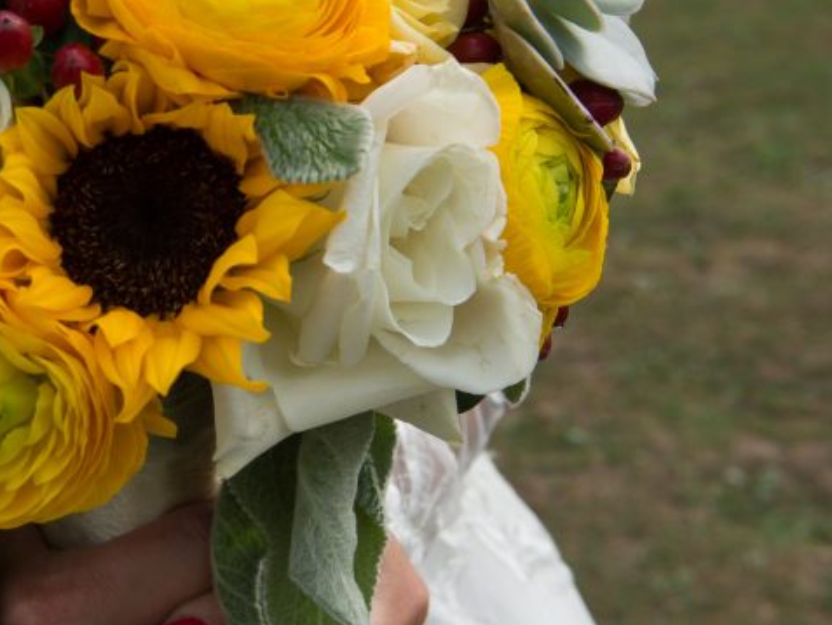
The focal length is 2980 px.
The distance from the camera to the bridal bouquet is 0.588 m.
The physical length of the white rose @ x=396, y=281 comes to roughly 0.091 m.
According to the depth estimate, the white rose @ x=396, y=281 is 0.587 m from the camera.
